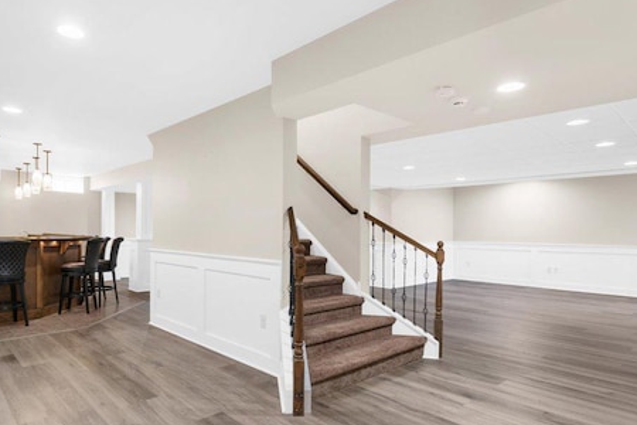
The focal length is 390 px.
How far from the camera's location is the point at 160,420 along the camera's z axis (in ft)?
8.13

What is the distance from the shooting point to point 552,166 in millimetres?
7945

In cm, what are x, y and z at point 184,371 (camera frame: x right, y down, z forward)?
(-121, 144, 337)

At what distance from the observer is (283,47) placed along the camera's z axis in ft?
9.75

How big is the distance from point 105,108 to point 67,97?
1.44ft

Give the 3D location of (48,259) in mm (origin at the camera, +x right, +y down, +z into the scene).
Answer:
(-4116, 726, 5606)

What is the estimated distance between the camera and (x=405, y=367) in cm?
374

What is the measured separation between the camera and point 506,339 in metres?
4.97

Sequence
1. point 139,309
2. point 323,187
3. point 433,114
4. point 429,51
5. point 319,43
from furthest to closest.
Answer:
point 139,309
point 323,187
point 433,114
point 319,43
point 429,51

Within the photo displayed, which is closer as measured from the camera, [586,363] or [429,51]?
[429,51]

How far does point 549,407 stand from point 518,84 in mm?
2343

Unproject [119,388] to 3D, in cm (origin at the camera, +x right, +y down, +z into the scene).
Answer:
(-159, 141, 293)

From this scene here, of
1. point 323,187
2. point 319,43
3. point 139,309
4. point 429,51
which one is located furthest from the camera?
point 139,309

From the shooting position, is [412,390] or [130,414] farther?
[412,390]

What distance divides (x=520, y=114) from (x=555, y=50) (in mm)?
1308

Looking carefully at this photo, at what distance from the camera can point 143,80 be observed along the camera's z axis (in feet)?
11.4

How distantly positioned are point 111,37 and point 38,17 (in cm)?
43

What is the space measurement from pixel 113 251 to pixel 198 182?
3.30m

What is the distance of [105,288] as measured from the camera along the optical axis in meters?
6.62

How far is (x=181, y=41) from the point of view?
283 centimetres

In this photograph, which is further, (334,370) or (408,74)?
(334,370)

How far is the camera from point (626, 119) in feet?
15.2

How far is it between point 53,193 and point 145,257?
3154 millimetres
